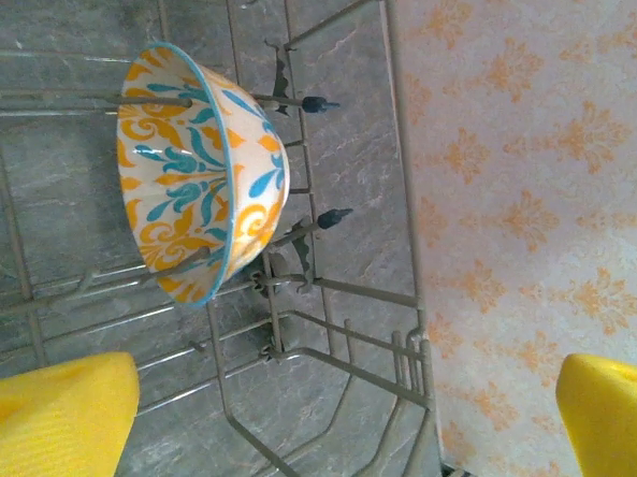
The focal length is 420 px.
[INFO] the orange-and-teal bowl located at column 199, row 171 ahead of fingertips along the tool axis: 16.8 centimetres.
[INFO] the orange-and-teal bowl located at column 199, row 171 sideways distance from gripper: Left by 8.9 centimetres.
